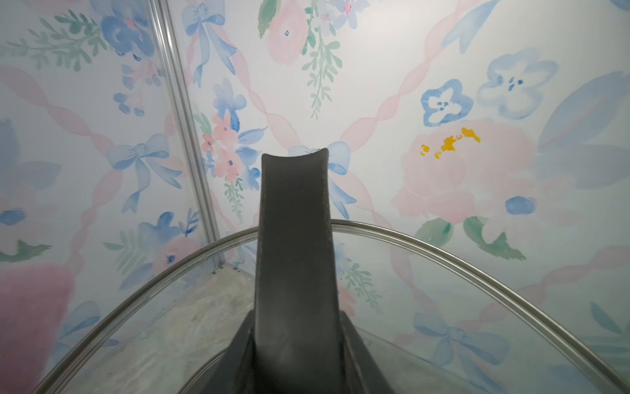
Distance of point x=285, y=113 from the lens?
0.489 m.
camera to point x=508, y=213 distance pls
0.333 m.
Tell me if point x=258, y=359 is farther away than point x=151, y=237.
No.
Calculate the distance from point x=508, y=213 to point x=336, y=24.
0.394 m.
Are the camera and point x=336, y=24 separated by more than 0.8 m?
No.
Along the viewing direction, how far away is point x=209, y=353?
0.506 m.
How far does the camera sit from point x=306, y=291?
0.080 m.
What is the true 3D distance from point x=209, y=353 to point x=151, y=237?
0.321 m.
